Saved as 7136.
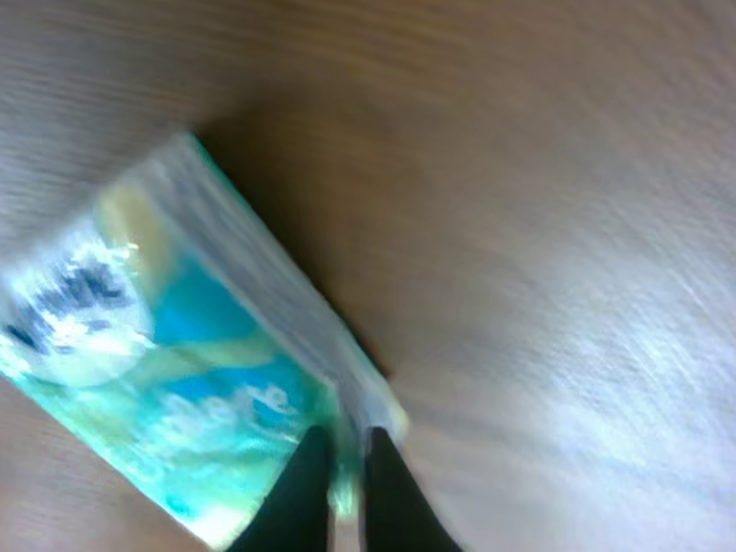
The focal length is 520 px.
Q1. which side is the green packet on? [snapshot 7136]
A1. left

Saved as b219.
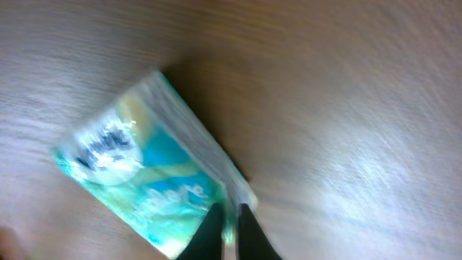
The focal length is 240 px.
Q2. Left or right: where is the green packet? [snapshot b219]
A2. left

